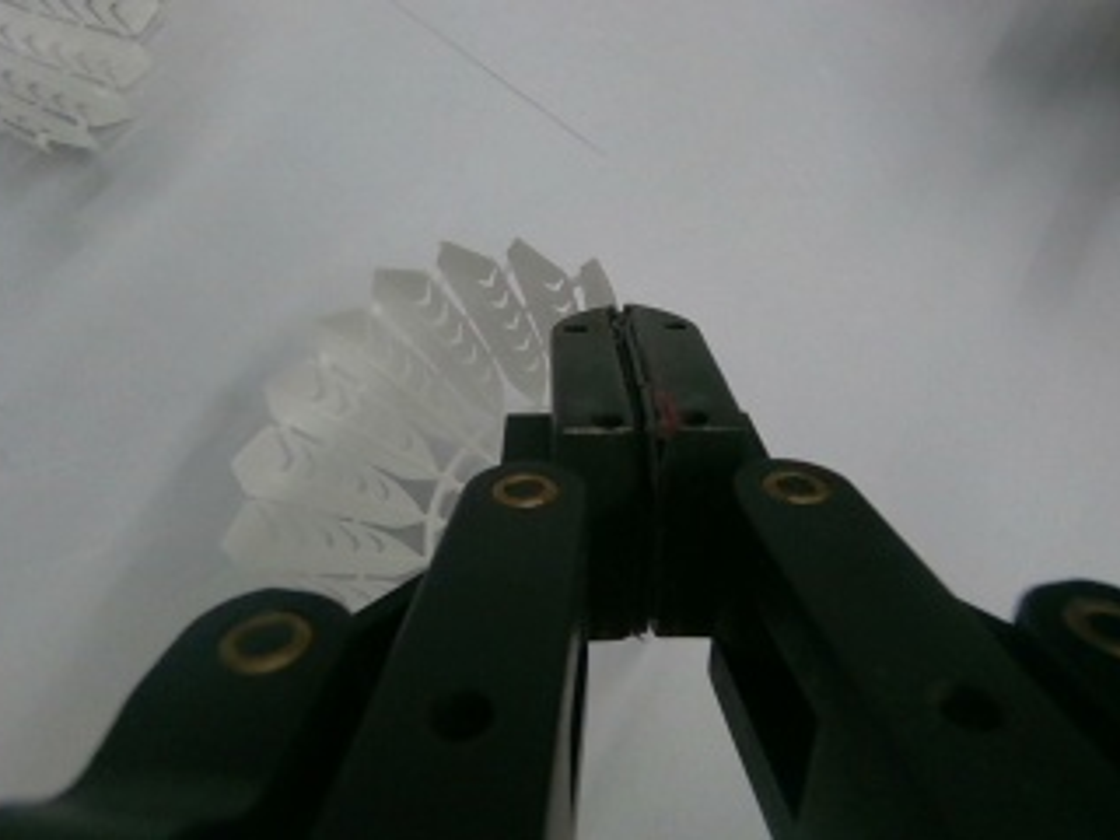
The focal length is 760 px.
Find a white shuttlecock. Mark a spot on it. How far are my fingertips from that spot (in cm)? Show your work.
Where the fingertips would meet: pixel (612, 387), depth ≈ 10.8 cm
White shuttlecock: pixel (390, 407), depth ≈ 15.6 cm
Forward = object depth − fingertip depth = 15.6 − 10.8 = 4.8 cm
Right of the fingertips ≈ -4.3 cm
Down from the fingertips ≈ 0.2 cm
Distance = √(forward² + right² + down²) = √(4.8² + (-4.3)² + 0.2²) = 6.4 cm
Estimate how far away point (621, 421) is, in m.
0.092
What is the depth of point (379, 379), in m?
0.156
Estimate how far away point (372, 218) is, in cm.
16.3
